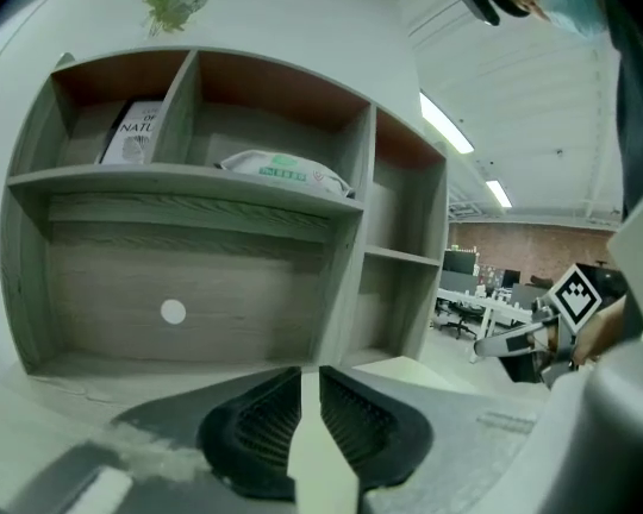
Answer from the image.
Is it the surface at (x=343, y=323) or the white packet at (x=285, y=168) that's closer to the camera?
the white packet at (x=285, y=168)

Distance of the surface at (x=228, y=352) from the lens?
31.5 cm

Of the surface at (x=359, y=217) and the surface at (x=466, y=275), which is a longer way from the camera?
the surface at (x=466, y=275)

Farther one, the surface at (x=417, y=135) or the surface at (x=460, y=290)?
the surface at (x=460, y=290)

From this vantage point, how far off is the surface at (x=464, y=305)?
248.9 cm

